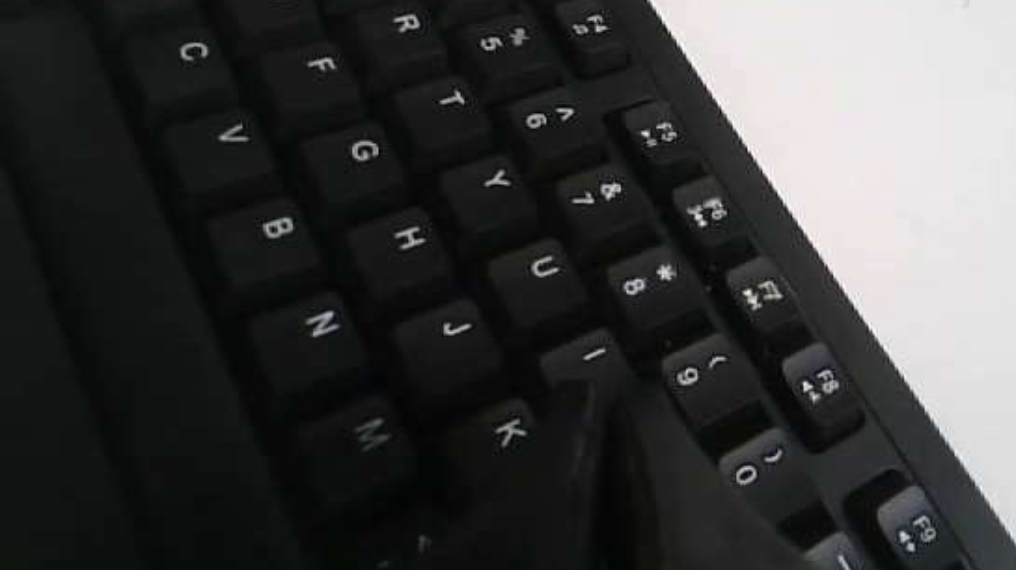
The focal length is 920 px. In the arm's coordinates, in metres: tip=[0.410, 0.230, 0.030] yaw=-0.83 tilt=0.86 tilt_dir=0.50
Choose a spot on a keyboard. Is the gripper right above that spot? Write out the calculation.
Keyboard: at (370, 166)
Going straight down, the gripper lands at: (558, 531)
Error right in the image ≈ -0.036 m
Error up in the image ≈ 0.060 m
Image right, in the arm's axes = (cos(yaw), sin(yaw)) = (cos(-0.83), sin(-0.83)) = (0.675, -0.738)
Image up, in the arm's axes = (-sin(yaw), cos(yaw)) = (0.738, 0.675)
Move = error right × image right + error up × image up = -0.036 × (0.675, -0.738) + 0.060 × (0.738, 0.675) = (0.020, 0.067) m
New position = tip + move = (0.410, 0.230) + (0.020, 0.067) = (0.430, 0.297) m
Distance to move = √(0.020² + 0.067²) = 0.070 m
Lined up (within 0.02 m)? 0.070 ≥ 0.02, so no
